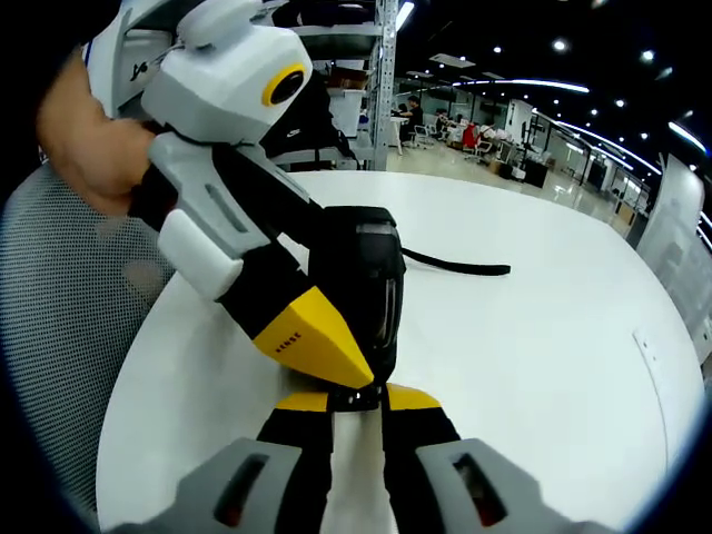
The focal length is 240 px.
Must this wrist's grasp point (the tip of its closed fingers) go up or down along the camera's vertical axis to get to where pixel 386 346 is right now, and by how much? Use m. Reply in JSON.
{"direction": "up", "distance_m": 0.028}

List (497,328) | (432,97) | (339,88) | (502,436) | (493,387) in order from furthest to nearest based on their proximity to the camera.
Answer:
(432,97)
(339,88)
(497,328)
(493,387)
(502,436)

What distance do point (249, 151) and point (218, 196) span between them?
0.065 m

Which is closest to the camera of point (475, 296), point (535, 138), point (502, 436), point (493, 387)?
point (502, 436)

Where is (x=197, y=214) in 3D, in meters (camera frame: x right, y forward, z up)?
(-0.054, 0.062, 0.020)

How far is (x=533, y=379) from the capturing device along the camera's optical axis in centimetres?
12.9

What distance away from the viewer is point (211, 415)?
0.104 meters

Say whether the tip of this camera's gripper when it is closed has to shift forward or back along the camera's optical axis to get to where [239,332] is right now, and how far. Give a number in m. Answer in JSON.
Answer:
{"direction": "forward", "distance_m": 0.030}

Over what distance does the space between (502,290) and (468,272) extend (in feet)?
0.131

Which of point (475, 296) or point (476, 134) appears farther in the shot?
point (476, 134)

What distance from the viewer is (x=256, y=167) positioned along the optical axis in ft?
0.389

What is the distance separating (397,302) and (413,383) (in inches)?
2.66

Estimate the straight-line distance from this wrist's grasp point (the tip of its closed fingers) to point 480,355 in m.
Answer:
0.086

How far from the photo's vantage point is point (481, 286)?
0.206m

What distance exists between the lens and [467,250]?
0.250 m

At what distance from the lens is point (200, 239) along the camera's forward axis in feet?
0.204

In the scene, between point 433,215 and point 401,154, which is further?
point 401,154

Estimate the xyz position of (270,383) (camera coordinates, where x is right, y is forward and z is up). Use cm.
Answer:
(-5.7, 12.9, -6.8)

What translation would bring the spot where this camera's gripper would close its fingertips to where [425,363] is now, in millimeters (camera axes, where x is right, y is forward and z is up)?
(39, 20, 3)

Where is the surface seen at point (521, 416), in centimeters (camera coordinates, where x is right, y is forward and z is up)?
(10.7, 10.9, -9.5)

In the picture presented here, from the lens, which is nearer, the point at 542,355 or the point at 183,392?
the point at 183,392

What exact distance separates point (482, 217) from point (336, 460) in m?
0.359

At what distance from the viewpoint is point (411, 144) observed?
4273 mm

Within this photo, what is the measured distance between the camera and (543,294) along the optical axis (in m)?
0.200

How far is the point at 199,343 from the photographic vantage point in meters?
0.142

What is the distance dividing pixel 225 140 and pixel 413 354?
17.2cm

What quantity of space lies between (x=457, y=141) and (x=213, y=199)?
5.680 metres
